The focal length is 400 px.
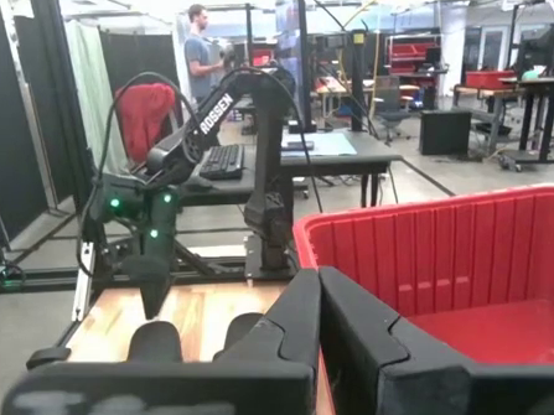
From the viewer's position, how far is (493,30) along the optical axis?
5103 mm

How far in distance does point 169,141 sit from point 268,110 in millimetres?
190

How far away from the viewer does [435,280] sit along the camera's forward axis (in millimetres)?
642

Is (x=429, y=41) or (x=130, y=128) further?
(x=429, y=41)

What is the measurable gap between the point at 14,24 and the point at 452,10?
4.839m

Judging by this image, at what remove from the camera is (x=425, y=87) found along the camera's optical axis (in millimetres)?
5463

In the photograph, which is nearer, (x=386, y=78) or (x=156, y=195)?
(x=156, y=195)

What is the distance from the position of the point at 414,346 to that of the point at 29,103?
4126mm

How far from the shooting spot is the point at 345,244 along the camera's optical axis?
0.611m

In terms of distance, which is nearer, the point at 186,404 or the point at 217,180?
the point at 186,404

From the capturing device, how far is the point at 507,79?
4643mm

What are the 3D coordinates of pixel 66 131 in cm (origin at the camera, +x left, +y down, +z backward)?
(37.2, -13.3, -71.2)

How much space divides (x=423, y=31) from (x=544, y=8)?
4.860 feet

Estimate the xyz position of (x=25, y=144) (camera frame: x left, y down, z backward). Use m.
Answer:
(2.147, -0.539, -3.436)

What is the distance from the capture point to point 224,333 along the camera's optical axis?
26.76 inches

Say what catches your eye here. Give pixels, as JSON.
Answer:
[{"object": "person", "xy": [200, 42]}]

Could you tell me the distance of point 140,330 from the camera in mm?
655

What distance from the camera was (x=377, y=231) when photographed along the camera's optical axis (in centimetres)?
60.9
